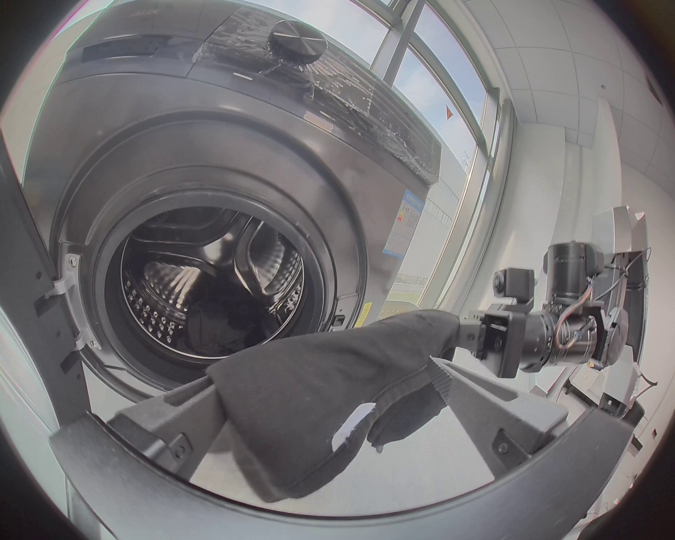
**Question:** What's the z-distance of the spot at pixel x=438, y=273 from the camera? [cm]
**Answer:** It's 172.2 centimeters away.

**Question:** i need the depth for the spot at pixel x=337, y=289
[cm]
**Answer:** Its depth is about 28.7 centimeters.

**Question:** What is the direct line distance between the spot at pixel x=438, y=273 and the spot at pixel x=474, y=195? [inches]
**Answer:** Just about 36.7 inches.

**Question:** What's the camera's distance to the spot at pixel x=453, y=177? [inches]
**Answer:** Roughly 57.5 inches from the viewpoint.

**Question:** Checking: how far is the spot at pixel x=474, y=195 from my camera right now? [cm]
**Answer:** 156.9 centimeters from the camera.

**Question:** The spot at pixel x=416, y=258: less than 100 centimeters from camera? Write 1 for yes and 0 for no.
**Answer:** 0

